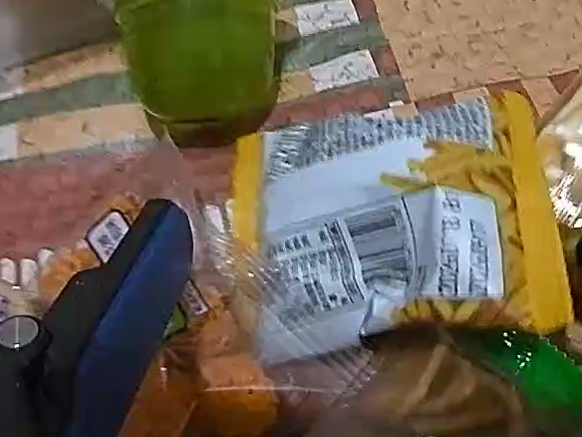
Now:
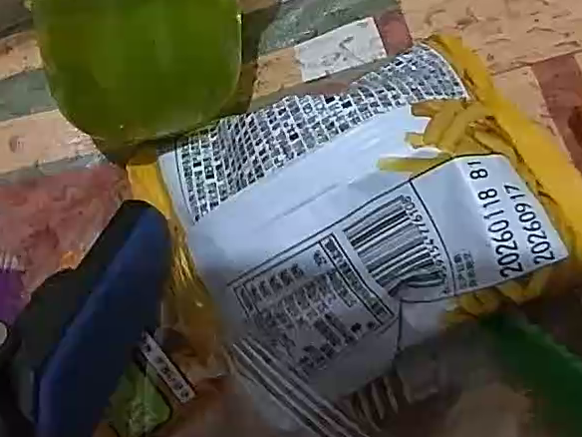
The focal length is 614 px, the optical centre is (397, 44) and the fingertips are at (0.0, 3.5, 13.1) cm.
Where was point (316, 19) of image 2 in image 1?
[327, 49]
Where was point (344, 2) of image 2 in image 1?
[348, 38]
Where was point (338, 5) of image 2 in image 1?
[343, 40]
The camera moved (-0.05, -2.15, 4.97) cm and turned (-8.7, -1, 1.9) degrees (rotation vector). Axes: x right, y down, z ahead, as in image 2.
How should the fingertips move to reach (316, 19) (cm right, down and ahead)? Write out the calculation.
Match in image 1: (327, 49)
Lens distortion: small
With the camera's turn undone = (327, 49) rotated by (8.7, 1, -1.9) degrees = (336, -43)
Parallax in y = -43 − 19 = -62 px
Pixels from centre = -43 − 44 = -87 px
Depth = (focal length × move down − pixels from centre × move ahead) / parallax = (614 × (-2.15) − (-87) × 4.97) / (-62) = (-1320.1 − (-432.39)) / (-62) = -887.71 / (-62) = 14.3 cm
Right of the camera = (x − centre x) × depth / focal length = (316 − 397) × 14.3 / 614 = -1.9 cm
Down from the camera = (y − centre y) × depth / focal length = (19 − 44) × 14.3 / 614 = -0.6 cm
From the fingertips = (right, down, depth) − fingertips = (-1.9, -0.6, 14.3) − (0.0, 3.5, 13.1) = (-1.9, -4.1, 1.2) cm
Between the fingers? no
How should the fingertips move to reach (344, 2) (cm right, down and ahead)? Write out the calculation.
Match in image 1: (348, 38)
Lens distortion: small
With the camera's turn undone = (348, 38) rotated by (8.7, 1, -1.9) degrees = (356, -55)
Parallax in y = -55 − 2 = -57 px
Pixels from centre = -55 − 44 = -99 px
Depth = (focal length × move down − pixels from centre × move ahead) / parallax = (614 × (-2.15) − (-99) × 4.97) / (-57) = (-1320.1 − (-492.03)) / (-57) = -828.07 / (-57) = 14.5 cm
Right of the camera = (x − centre x) × depth / focal length = (344 − 397) × 14.5 / 614 = -1.3 cm
Down from the camera = (y − centre y) × depth / focal length = (2 − 44) × 14.5 / 614 = -1.0 cm
From the fingertips = (right, down, depth) − fingertips = (-1.3, -1.0, 14.5) − (0.0, 3.5, 13.1) = (-1.3, -4.5, 1.4) cm
Between the fingers? no
